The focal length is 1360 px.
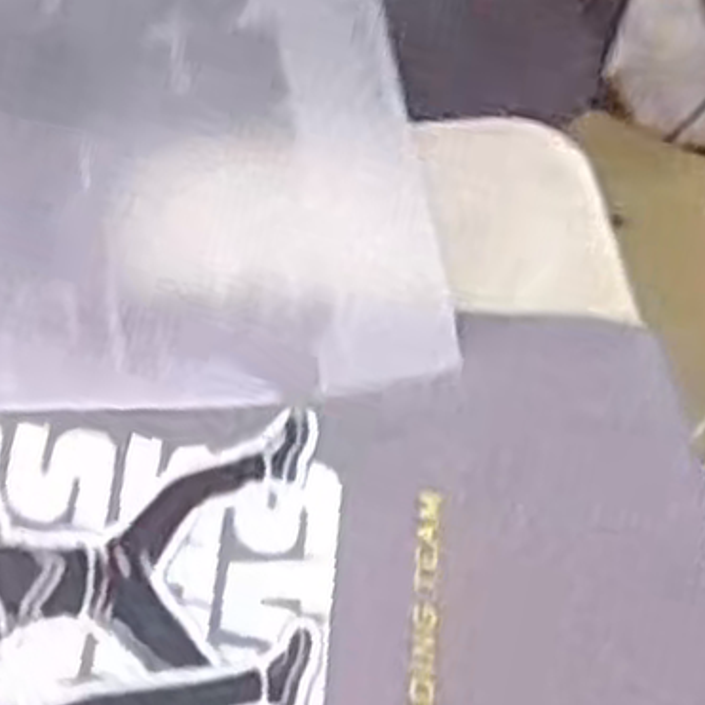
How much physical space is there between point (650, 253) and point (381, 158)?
21.16 inches

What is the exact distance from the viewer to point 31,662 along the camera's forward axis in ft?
1.775

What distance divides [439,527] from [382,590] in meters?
0.037

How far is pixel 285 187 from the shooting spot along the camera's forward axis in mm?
616

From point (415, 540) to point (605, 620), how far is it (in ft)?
0.274

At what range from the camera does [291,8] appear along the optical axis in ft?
1.998

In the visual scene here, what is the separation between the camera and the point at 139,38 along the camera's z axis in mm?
606

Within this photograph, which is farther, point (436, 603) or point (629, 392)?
point (629, 392)

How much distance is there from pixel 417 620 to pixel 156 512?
4.59 inches

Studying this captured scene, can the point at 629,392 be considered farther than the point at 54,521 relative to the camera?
Yes

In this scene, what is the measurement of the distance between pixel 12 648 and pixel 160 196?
0.683 ft

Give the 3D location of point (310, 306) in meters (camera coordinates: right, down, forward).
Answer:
(-0.019, -0.021, 0.616)

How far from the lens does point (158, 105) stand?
1.999ft

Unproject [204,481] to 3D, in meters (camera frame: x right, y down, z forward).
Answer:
(-0.064, 0.055, 0.582)

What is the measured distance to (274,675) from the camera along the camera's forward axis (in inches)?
21.63

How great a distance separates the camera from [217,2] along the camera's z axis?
0.606m

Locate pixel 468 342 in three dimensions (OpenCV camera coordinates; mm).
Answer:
(52, -4, 628)

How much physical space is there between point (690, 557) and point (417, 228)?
0.602 ft

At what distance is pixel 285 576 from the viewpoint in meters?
0.570

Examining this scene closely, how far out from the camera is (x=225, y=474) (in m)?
0.587
